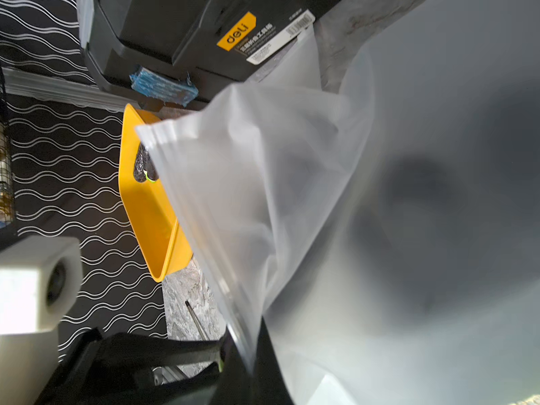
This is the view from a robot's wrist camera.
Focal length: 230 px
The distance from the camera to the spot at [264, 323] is 9 cm.
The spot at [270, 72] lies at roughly 29 cm from the camera.
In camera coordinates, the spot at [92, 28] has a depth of 21 cm.
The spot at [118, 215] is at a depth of 62 cm.
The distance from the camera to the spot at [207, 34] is 22 cm.
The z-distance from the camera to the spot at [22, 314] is 8 cm.
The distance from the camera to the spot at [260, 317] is 9 cm.
